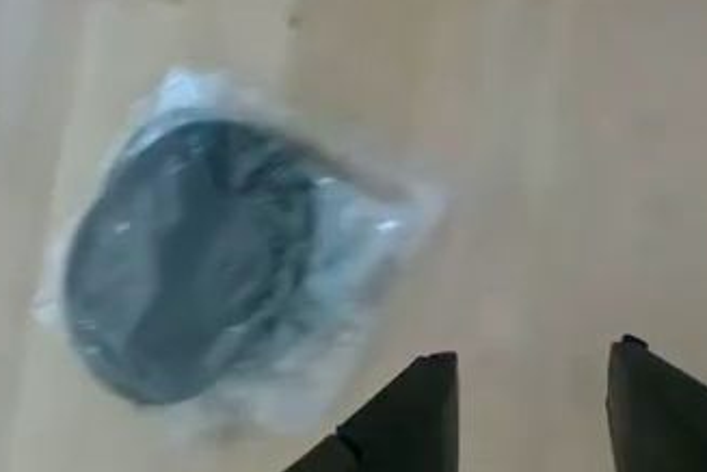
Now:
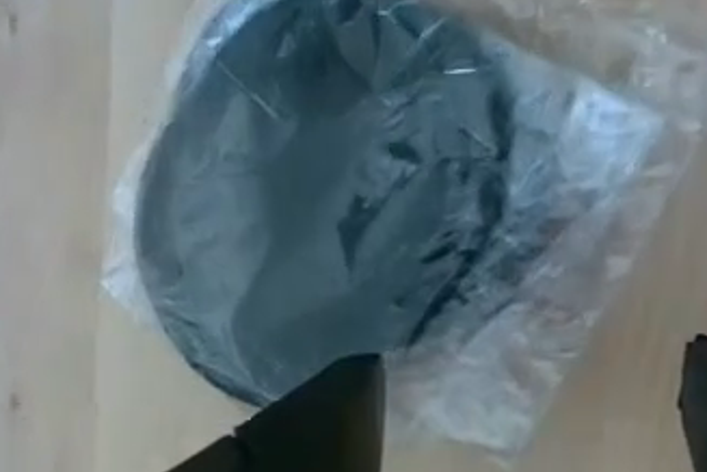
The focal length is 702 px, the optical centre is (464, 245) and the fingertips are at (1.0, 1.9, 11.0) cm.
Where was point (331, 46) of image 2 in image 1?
[206, 164]
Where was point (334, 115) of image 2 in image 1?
[206, 206]
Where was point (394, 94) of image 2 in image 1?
[243, 196]
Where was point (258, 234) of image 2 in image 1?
[150, 280]
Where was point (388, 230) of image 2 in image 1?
[232, 282]
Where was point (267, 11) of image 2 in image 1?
[170, 134]
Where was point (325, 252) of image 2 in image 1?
[194, 293]
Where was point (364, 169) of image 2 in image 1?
[223, 240]
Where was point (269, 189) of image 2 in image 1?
[161, 250]
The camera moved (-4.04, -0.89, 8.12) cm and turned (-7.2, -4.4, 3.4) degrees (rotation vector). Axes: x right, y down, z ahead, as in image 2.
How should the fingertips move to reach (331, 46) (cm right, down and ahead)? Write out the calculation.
Same point in image 1: (206, 164)
Lens distortion: small
Corrected for the turn = (206, 164) rotated by (7.2, 4.4, -3.4) degrees = (254, 90)
Disparity in x = 254 − 331 = -77 px
Pixels from centre = 254 − 464 = -210 px
Depth = (focal length × move right − pixels from centre × move ahead) ÷ disparity = (702 × (-4.04) − (-210) × 8.12) ÷ (-77) = (-2836.08 − (-1705.2)) ÷ (-77) = -1130.88 ÷ (-77) = 14.7 cm
Right of the camera = (x − centre x) × depth ÷ focal length = (331 − 464) × 14.7 ÷ 702 = -2.8 cm
Down from the camera = (y − centre y) × depth ÷ focal length = (46 − 245) × 14.7 ÷ 702 = -4.2 cm
Offset = (right, down, depth) − fingertips = (-2.8, -4.2, 14.7) − (1.0, 1.9, 11.0) = (-3.8, -6.1, 3.7) cm
Between the fingers? no
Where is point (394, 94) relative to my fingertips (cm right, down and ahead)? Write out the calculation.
Same point in image 1: (243, 196)
Lens distortion: small
Corrected for the turn = (243, 196) rotated by (7.2, 4.4, -3.4) degrees = (293, 120)
Disparity in x = 293 − 394 = -101 px
Pixels from centre = 293 − 464 = -171 px
Depth = (focal length × move right − pixels from centre × move ahead) ÷ disparity = (702 × (-4.04) − (-171) × 8.12) ÷ (-101) = (-2836.08 − (-1388.52)) ÷ (-101) = -1447.56 ÷ (-101) = 14.3 cm
Right of the camera = (x − centre x) × depth ÷ focal length = (394 − 464) × 14.3 ÷ 702 = -1.4 cm
Down from the camera = (y − centre y) × depth ÷ focal length = (94 − 245) × 14.3 ÷ 702 = -3.1 cm
Offset = (right, down, depth) − fingertips = (-1.4, -3.1, 14.3) − (1.0, 1.9, 11.0) = (-2.4, -5.0, 3.3) cm
Between the fingers? no
